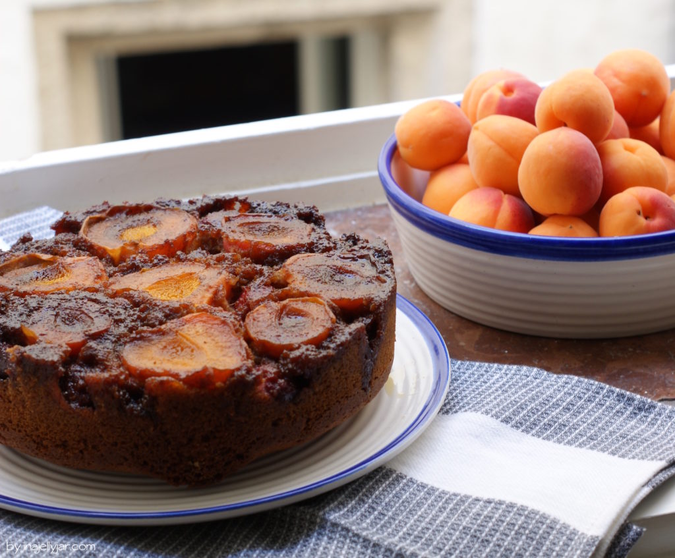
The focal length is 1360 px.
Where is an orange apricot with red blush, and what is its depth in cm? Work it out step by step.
Position in the image: (561, 173)
Edges: (560, 128), (561, 214)
Size in pixels = sqrt((561 - 560)**2 + (214 - 128)**2) = 86 px
Real size ~ 4.3 cm
Distance = focal length * real size / size in pixels = 1360 * 4.3 / 86 = 68.0 cm
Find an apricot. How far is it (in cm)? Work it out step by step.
Position in the image: (188, 350)
Edges: (121, 354), (247, 347)
Size in pixels = sqrt((247 - 121)**2 + (354 - 347)**2) = 126 px
Real size ~ 5.3 cm
Distance = focal length * real size / size in pixels = 1360 * 5.3 / 126 = 57.2 cm
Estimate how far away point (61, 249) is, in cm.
65.7
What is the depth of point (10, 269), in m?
0.64
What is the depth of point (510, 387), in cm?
64.9
